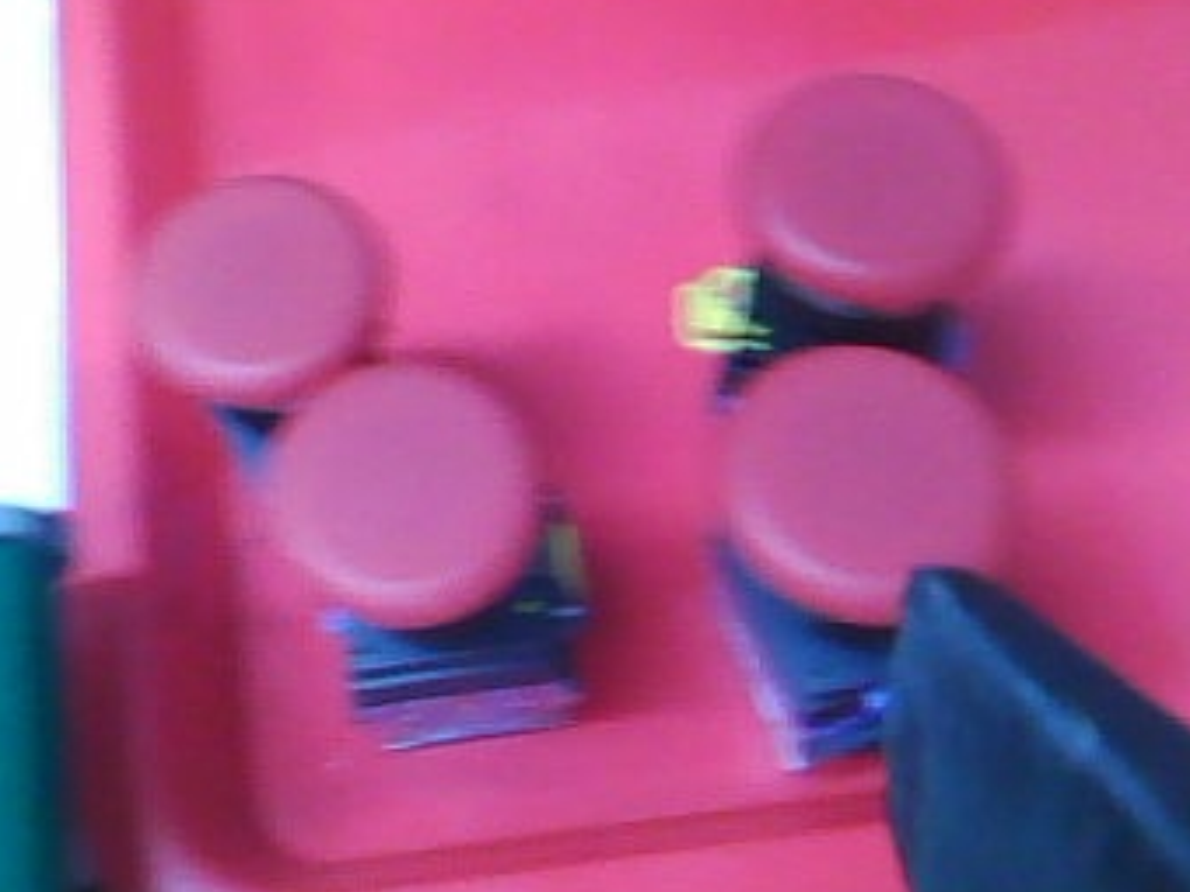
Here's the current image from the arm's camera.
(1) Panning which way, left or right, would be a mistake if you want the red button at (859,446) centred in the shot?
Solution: left
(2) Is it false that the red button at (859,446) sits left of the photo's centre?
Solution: yes
